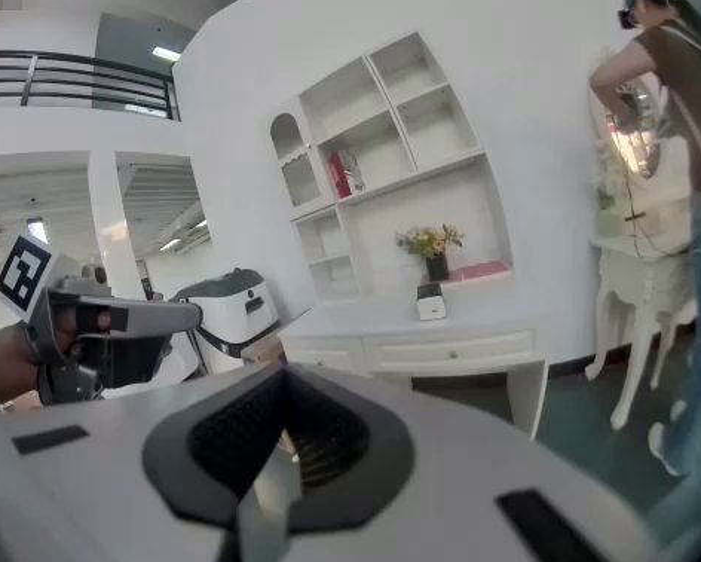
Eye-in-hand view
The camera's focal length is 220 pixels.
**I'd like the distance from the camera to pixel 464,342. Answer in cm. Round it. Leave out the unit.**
70

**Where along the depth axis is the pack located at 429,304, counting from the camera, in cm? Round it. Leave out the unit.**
76

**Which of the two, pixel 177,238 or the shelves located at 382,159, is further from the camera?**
pixel 177,238

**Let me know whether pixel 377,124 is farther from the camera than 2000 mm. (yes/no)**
no

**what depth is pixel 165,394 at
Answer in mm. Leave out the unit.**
68

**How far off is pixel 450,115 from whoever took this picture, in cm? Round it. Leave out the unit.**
97

